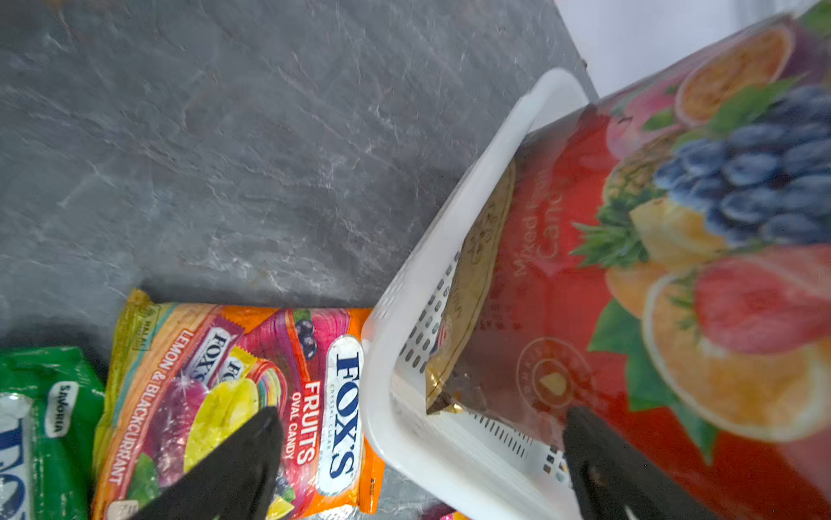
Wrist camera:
Should the jaws be shifted right to match up with the red-gold mixed-fruit bag near column 639, row 300?
yes
How much does the wrist need to advance for the fingertips to be even with the red-gold mixed-fruit bag near column 639, row 300 in millimeters? Leave out the unit.
31
